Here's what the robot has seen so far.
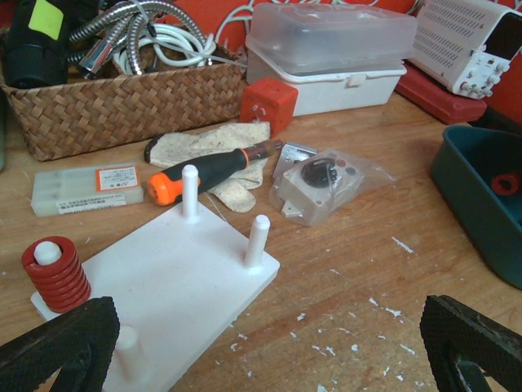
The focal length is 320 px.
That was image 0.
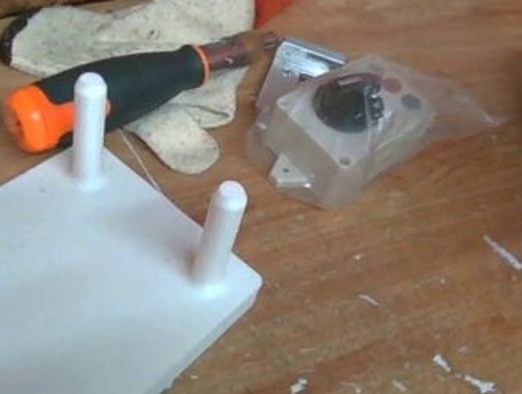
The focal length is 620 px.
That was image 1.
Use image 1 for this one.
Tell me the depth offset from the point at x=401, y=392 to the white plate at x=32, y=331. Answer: -37 mm.
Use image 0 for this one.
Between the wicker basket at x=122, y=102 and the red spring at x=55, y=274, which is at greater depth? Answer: The wicker basket.
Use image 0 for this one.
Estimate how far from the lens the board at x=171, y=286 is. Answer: 257 mm.
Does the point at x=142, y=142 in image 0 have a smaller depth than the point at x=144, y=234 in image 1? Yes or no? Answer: No.
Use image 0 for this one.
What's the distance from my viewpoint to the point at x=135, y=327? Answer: 228 mm.
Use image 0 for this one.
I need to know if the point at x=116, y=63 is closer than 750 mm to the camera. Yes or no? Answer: Yes.
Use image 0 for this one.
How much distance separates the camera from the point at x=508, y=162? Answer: 477 mm.
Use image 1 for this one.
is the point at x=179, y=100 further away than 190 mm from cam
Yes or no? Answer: Yes.
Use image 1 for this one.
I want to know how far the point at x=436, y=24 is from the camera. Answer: 514 mm.
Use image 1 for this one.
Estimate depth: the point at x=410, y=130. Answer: 352 mm.
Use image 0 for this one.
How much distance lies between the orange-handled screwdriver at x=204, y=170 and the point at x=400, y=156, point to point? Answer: 317 mm.
